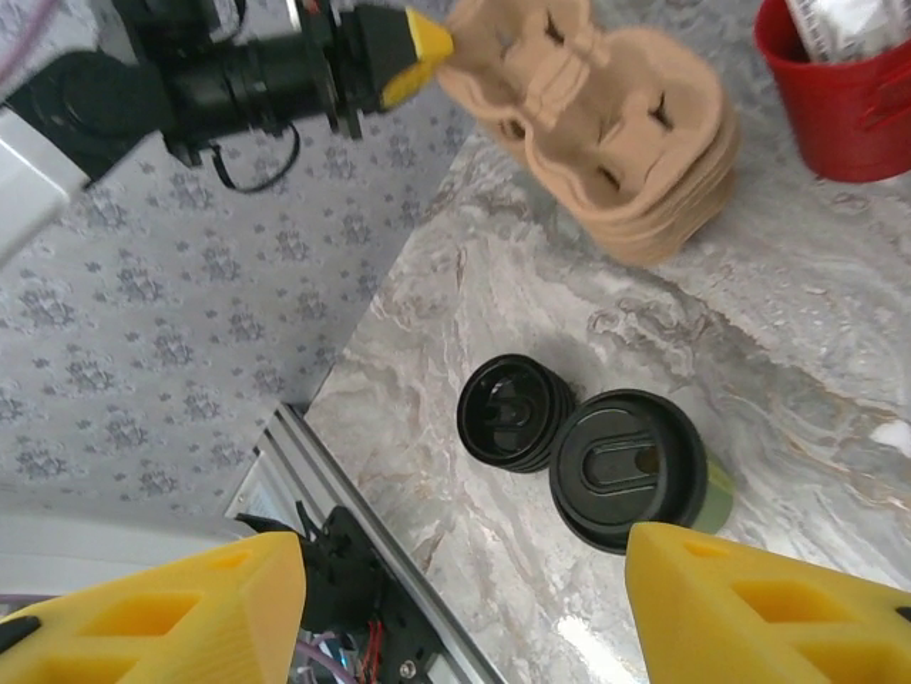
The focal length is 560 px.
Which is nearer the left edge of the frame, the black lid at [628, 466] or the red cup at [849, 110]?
the black lid
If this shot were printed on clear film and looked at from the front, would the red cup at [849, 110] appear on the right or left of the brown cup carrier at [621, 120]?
right
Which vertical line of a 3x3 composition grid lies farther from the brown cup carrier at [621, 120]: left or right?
left
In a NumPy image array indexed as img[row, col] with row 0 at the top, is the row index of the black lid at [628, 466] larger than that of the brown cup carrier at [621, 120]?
yes
